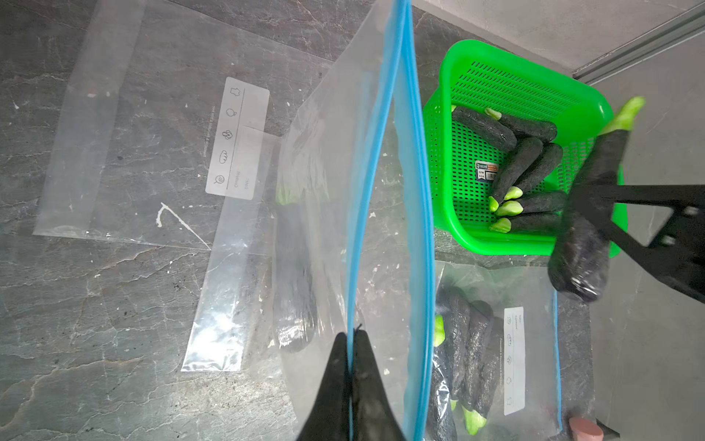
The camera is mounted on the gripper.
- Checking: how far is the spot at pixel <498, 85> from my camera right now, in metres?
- 0.39 metres
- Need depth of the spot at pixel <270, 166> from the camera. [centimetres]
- 32 centimetres
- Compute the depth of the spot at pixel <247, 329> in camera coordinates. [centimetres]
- 29 centimetres
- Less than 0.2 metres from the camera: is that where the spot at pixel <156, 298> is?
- no
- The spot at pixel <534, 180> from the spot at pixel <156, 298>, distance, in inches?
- 22 inches
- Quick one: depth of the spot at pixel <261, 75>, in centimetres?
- 33 centimetres
